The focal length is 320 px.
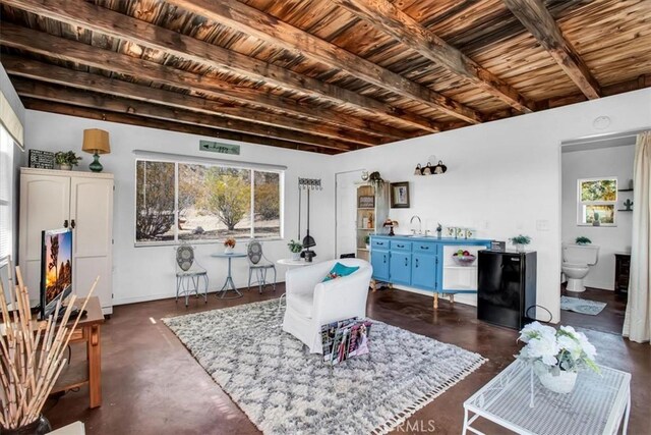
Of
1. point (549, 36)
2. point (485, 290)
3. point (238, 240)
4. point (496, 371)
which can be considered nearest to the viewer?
point (549, 36)

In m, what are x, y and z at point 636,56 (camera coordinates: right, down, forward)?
(2.79, -1.45, 2.89)

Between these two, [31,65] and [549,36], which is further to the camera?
[31,65]

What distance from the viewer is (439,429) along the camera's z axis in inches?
79.1

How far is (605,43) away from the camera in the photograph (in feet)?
8.68

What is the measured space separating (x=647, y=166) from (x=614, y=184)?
2.51 m

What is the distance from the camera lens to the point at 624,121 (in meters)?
3.47

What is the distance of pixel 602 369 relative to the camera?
82.0 inches

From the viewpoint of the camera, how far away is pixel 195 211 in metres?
5.33

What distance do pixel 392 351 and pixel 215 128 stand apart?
4.23 meters

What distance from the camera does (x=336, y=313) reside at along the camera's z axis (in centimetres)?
309

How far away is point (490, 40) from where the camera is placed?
2615 millimetres

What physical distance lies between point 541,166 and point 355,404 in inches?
145

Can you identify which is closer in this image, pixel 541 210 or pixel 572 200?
pixel 541 210

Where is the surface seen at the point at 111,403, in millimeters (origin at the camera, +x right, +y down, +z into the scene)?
(-1518, 1319, 2275)

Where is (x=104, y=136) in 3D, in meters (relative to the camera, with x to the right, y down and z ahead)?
(-2.79, -1.03, 4.05)

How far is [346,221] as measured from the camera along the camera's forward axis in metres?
6.68

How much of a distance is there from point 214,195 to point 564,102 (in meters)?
5.17

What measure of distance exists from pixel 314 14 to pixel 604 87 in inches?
135

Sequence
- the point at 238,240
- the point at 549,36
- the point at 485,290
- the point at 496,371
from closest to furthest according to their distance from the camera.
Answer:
the point at 549,36, the point at 496,371, the point at 485,290, the point at 238,240

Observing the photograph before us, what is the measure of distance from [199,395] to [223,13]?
2660mm

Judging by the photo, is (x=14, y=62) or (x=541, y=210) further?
(x=541, y=210)

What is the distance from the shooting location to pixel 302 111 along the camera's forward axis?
4.16m
